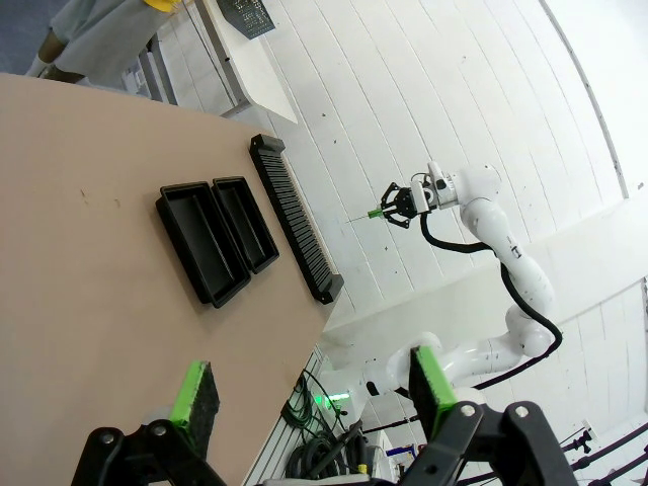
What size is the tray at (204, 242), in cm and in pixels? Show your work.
Actual size ≈ 18.8 cm
Opposite edges: (177, 185), (229, 298)
Size in pixels = √((229 − 177)² + (298 − 185)²) = 124 px
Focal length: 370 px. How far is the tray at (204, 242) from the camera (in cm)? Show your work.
Depth = focal length × actual size / size in pixels = 370 × 18.8 / 124 = 56.1 cm
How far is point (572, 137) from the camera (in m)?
1.66
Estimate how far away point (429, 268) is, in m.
2.06
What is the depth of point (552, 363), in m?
1.90
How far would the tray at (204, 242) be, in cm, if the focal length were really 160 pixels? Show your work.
Depth = focal length × actual size / size in pixels = 160 × 18.8 / 124 = 24.3 cm
